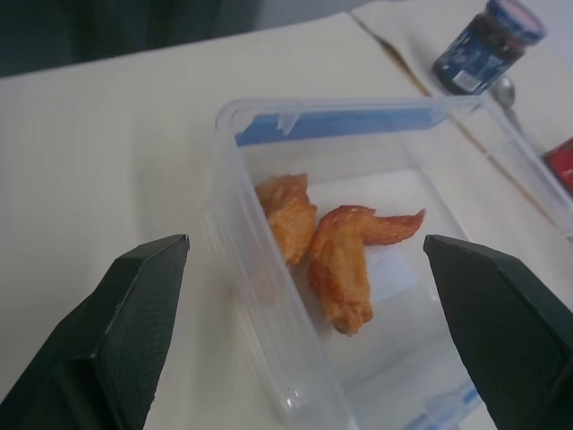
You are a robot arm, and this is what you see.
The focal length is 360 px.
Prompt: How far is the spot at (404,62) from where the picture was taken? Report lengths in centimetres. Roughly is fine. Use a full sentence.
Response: Looking through the camera, the spot at (404,62) is about 34 centimetres away.

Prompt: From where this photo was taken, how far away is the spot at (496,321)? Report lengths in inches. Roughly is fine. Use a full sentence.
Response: Looking through the camera, the spot at (496,321) is about 3 inches away.

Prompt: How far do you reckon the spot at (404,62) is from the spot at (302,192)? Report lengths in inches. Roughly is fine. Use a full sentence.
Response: From the spot at (404,62) to the spot at (302,192) it is 9 inches.

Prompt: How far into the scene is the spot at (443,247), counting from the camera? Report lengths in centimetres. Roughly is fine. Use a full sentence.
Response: The estimated depth of the spot at (443,247) from the camera is 9 centimetres.

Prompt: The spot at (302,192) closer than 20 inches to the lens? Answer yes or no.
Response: Yes

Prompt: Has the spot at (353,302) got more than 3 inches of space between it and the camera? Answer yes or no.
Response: Yes

